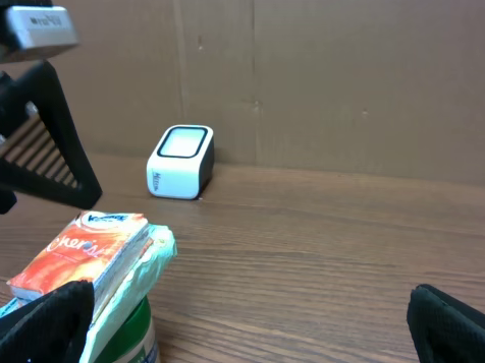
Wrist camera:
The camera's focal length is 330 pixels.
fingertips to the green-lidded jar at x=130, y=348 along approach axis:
7.6 centimetres
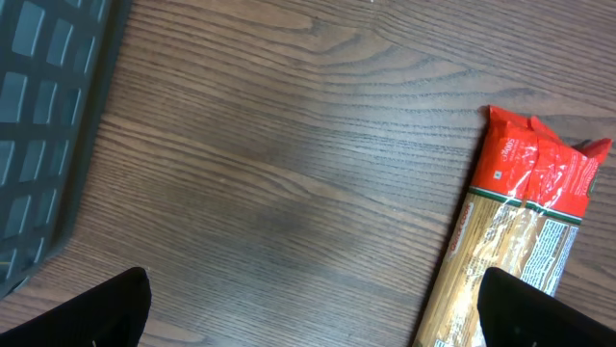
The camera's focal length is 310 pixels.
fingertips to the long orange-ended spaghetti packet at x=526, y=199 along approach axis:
12.3 centimetres
